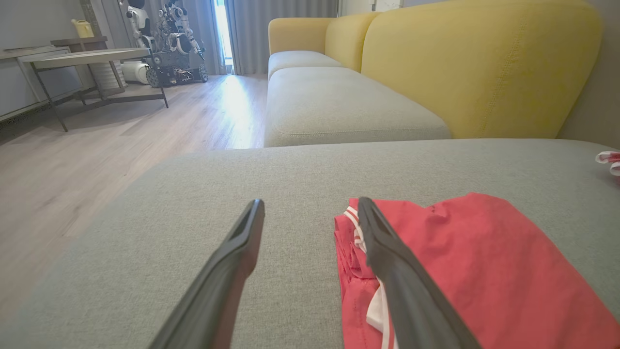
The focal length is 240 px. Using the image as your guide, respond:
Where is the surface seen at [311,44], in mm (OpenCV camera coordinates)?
(15, -1534, 2576)

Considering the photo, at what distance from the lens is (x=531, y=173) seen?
1.199 feet

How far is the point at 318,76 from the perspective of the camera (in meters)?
1.181

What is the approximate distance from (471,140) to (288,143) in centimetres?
43.5

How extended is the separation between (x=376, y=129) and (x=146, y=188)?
22.02 inches

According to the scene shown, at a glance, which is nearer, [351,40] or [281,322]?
[281,322]

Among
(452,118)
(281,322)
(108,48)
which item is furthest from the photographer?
(108,48)

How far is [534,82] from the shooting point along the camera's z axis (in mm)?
585

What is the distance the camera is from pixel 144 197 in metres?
0.349

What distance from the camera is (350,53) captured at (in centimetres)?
170.8

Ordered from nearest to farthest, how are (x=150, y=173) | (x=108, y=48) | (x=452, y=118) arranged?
1. (x=150, y=173)
2. (x=452, y=118)
3. (x=108, y=48)

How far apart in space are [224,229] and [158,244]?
0.243ft

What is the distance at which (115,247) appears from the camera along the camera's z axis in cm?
26.5

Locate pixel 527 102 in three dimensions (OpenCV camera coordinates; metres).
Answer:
(0.587, -0.223, 0.613)

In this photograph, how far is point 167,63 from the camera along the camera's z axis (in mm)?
2765

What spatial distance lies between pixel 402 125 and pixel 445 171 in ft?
1.162

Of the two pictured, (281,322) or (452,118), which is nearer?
(281,322)

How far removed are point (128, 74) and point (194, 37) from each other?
945mm

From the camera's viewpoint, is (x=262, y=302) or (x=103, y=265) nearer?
(x=262, y=302)

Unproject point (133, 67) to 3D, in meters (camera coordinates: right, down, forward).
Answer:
(-2.121, -1.414, 2.765)

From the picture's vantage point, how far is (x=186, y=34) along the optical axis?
276.6 cm

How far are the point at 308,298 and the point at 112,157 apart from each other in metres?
1.502

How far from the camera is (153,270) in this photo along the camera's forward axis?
23.5 centimetres
